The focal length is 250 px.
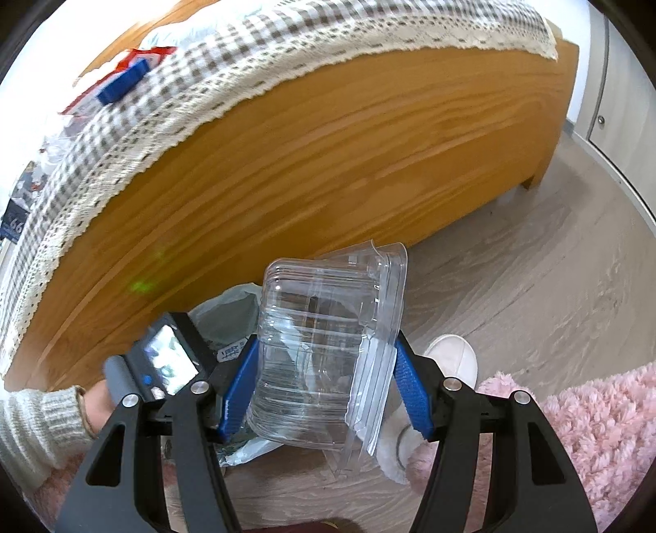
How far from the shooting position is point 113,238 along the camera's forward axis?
17.5 centimetres

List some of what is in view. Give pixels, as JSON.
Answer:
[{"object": "clear ribbed plastic clamshell box", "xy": [324, 349]}]

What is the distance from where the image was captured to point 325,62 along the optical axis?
137 mm

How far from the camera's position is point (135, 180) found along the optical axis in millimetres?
149

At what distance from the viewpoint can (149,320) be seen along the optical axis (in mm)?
291

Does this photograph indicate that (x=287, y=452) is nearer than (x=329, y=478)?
No

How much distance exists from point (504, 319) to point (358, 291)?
16.08 inches

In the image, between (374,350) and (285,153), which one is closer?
(374,350)

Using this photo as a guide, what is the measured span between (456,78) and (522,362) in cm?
44.7

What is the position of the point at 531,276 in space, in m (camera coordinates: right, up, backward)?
(0.413, -0.010, -0.383)

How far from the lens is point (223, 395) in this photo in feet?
0.24

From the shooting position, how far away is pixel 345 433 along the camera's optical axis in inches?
4.19

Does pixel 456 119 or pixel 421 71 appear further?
pixel 456 119

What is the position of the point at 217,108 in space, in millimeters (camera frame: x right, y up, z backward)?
(-76, 114, -138)

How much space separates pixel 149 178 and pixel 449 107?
29.5 centimetres

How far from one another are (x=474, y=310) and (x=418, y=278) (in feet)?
0.40

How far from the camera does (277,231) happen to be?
0.884 ft

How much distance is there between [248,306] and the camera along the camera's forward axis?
1.081 ft
